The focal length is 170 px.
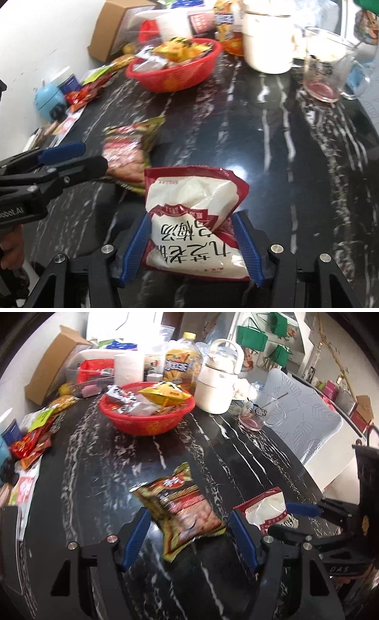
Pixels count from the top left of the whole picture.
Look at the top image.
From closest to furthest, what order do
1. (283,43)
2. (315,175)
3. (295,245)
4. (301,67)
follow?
1. (295,245)
2. (315,175)
3. (283,43)
4. (301,67)

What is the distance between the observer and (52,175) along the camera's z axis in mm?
90

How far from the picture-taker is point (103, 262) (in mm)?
59

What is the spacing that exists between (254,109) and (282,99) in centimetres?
5.6

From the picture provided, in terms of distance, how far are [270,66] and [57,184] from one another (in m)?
0.336

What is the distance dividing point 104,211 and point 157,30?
0.537m

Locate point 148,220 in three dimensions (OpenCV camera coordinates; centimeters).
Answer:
(-2.6, 4.2, 10.4)

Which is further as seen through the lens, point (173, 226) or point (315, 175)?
point (315, 175)

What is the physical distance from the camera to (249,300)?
0.096 m

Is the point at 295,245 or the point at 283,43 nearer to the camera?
the point at 295,245

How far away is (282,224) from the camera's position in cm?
12.9

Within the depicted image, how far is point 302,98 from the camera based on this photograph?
223 millimetres

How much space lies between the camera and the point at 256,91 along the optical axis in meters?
0.252

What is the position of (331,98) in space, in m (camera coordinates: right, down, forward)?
(0.223, -0.094, 0.197)

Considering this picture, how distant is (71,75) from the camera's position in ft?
1.304

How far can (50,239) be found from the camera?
0.166m

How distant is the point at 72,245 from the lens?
15.5cm

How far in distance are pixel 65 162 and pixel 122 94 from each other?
284 millimetres

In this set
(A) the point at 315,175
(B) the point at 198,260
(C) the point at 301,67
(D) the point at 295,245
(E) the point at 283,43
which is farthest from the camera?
(C) the point at 301,67

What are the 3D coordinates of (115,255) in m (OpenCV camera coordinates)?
(-0.035, 0.047, 0.067)

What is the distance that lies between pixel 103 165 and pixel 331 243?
212 millimetres

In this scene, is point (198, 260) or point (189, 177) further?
point (189, 177)

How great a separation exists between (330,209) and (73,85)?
0.621m
